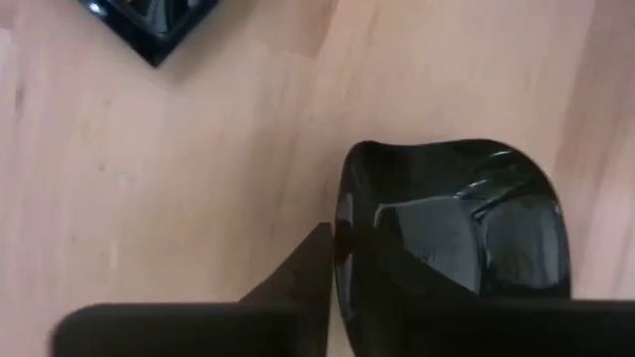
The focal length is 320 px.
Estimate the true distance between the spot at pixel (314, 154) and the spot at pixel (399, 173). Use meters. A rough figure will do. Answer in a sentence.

The distance from the spot at pixel (314, 154) to the spot at pixel (399, 173) is 0.03 m.

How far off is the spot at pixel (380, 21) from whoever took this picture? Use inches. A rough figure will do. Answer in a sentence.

From the viewpoint of this photo, the spot at pixel (380, 21) is 5 in away.

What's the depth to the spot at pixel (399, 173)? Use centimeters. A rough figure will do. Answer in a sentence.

The spot at pixel (399, 173) has a depth from the camera of 11 cm.

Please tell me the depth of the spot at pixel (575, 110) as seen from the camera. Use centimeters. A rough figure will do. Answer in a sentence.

The range from the camera to the spot at pixel (575, 110) is 14 cm.

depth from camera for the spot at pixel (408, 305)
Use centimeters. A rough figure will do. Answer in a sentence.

From the lens, the spot at pixel (408, 305) is about 6 cm away.

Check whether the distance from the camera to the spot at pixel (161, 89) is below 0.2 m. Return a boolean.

True

